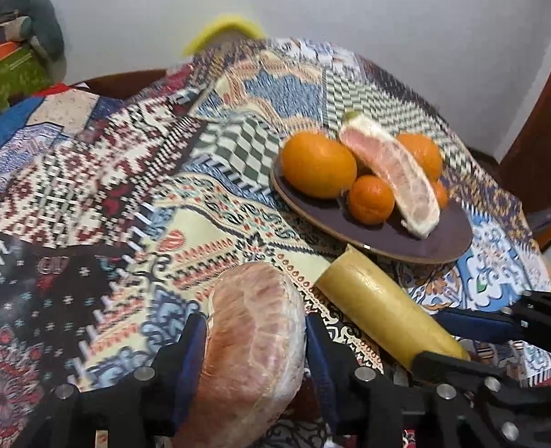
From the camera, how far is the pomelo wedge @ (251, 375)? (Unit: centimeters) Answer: 9.0
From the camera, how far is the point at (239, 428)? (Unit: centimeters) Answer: 7.8
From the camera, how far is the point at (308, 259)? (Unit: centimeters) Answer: 18.6
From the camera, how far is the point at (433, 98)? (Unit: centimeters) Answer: 142.7
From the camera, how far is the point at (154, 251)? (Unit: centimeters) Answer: 14.7
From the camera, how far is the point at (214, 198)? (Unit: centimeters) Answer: 18.7
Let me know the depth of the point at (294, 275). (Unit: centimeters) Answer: 17.4
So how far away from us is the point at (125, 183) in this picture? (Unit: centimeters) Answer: 19.4
